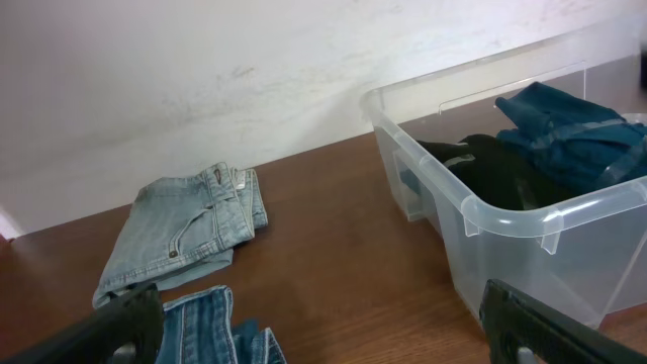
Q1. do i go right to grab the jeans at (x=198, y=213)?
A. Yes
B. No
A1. B

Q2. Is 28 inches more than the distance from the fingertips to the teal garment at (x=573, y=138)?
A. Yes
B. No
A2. A

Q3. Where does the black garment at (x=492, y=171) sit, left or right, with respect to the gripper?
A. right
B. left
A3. A

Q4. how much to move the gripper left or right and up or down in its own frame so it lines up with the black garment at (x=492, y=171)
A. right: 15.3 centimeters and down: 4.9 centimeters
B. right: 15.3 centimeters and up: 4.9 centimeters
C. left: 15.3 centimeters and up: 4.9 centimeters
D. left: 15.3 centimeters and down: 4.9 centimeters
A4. A

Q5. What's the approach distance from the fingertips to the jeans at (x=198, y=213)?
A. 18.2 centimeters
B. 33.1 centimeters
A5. B

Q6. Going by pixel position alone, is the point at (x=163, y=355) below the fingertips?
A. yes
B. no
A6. A

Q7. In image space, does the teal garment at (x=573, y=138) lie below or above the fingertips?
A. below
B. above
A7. B

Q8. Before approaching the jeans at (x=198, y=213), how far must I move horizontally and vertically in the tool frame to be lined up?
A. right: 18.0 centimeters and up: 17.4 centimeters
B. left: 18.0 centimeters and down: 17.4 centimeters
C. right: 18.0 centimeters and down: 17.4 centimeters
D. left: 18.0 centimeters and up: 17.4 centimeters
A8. B

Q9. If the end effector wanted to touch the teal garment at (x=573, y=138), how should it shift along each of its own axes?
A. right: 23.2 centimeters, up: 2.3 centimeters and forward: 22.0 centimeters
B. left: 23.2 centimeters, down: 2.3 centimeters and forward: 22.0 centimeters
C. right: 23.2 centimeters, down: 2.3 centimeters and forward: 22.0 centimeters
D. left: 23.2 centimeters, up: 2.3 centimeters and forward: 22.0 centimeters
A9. C

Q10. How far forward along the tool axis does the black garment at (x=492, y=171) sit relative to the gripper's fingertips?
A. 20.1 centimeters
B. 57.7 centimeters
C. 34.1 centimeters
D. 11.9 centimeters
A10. A

